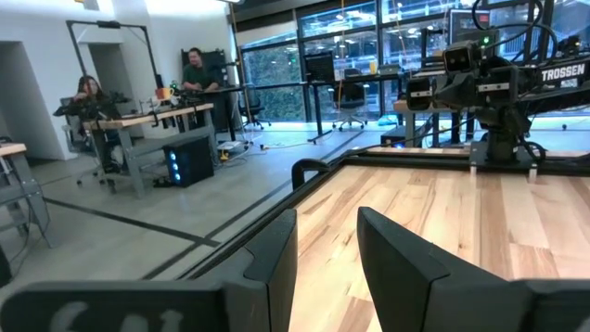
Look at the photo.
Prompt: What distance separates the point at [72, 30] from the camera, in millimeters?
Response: 3795mm

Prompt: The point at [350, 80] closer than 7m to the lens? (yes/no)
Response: yes

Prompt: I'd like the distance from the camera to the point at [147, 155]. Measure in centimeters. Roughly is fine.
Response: 354cm

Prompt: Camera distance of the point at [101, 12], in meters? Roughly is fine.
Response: 4.40m

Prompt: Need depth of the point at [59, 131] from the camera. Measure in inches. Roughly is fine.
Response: 167in

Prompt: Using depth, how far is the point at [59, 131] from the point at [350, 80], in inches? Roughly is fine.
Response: 160in

